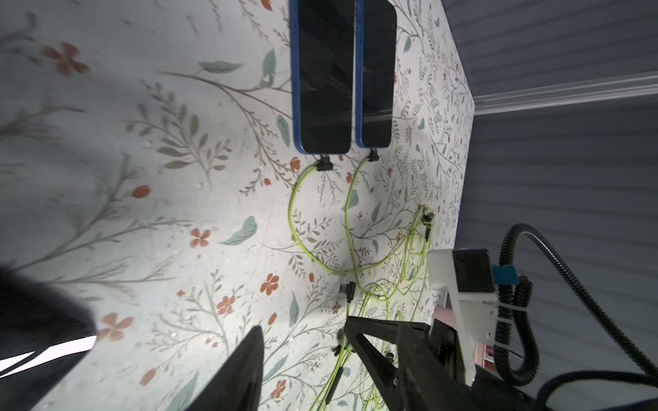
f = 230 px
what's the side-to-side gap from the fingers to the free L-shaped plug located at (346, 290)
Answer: right: 0.8 inches
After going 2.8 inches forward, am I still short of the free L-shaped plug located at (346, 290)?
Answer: yes
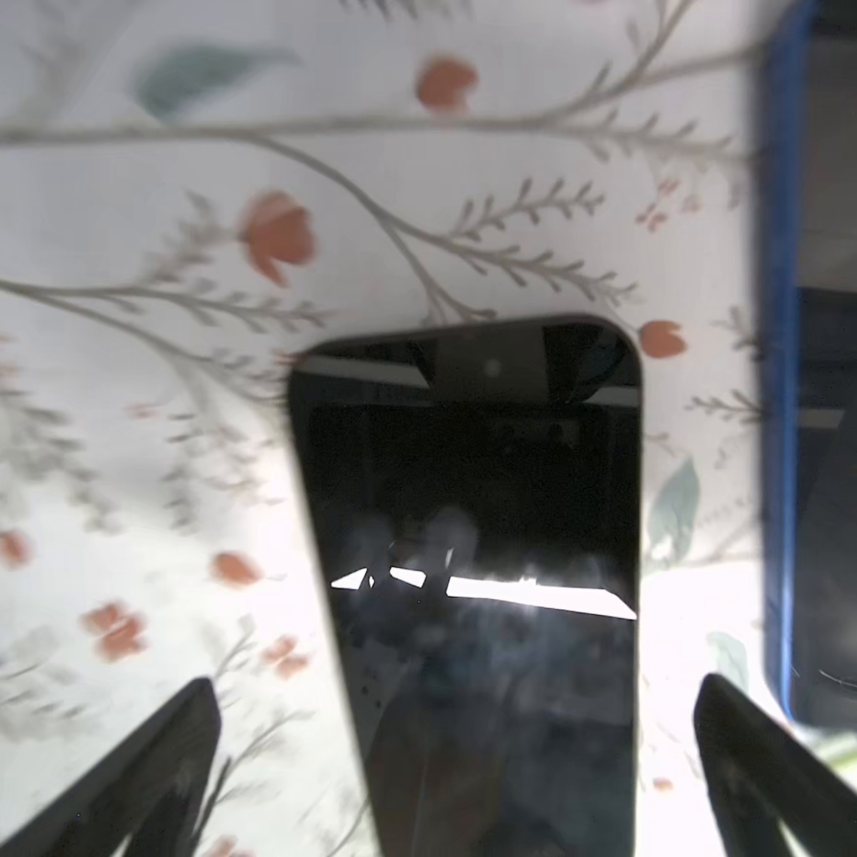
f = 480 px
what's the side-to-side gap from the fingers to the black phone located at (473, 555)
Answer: right: 0.2 inches
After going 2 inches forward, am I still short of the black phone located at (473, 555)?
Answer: no
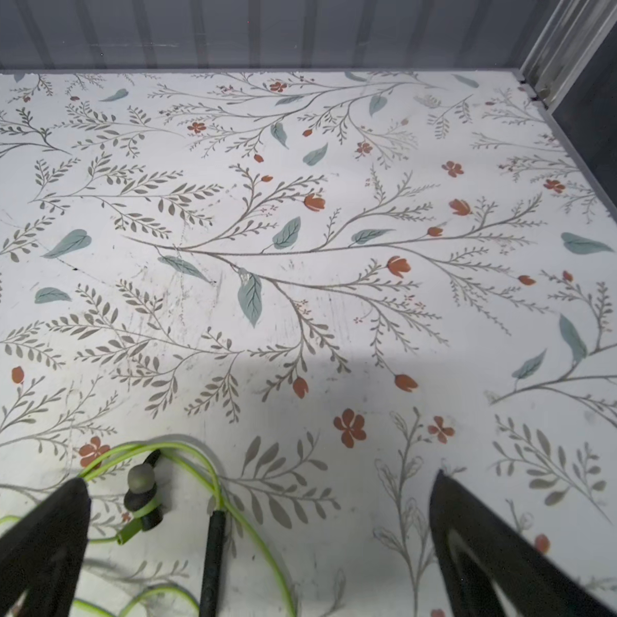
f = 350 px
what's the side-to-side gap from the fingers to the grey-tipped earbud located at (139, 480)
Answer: left: 2.2 inches
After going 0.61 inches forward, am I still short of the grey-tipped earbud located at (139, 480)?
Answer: yes
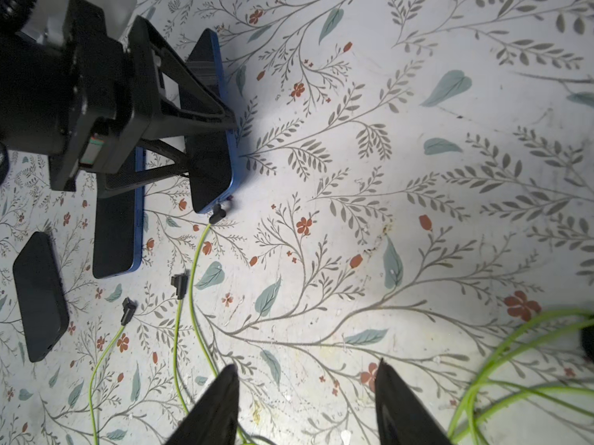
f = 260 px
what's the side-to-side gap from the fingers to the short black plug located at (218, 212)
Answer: left: 3.2 inches
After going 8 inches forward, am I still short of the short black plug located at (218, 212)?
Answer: no
